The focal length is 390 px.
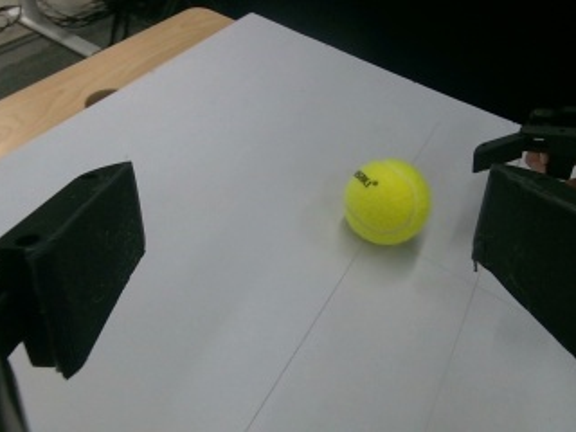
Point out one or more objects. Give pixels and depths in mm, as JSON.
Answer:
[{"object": "ball", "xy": [387, 200], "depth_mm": 282}]

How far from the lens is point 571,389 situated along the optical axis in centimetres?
26.9

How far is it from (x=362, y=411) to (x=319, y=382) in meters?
0.03

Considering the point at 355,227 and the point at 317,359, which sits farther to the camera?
the point at 355,227

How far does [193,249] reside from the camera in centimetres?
30.1

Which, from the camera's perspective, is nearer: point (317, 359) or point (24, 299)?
point (24, 299)

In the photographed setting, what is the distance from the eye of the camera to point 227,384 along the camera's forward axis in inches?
9.59

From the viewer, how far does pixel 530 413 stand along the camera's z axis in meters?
0.26

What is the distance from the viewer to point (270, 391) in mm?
244

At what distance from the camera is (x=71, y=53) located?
158.4 cm

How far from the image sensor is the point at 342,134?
16.20 inches

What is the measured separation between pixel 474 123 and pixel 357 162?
172 millimetres

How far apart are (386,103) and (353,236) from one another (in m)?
0.20

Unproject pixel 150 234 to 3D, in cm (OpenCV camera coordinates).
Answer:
(-10.8, 1.5, 30.5)

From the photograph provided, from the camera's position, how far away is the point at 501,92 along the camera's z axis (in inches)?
37.89

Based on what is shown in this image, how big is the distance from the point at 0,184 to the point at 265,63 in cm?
30.9

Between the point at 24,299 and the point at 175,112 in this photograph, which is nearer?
the point at 24,299

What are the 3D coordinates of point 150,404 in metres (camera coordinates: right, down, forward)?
(-0.082, 0.112, 0.231)
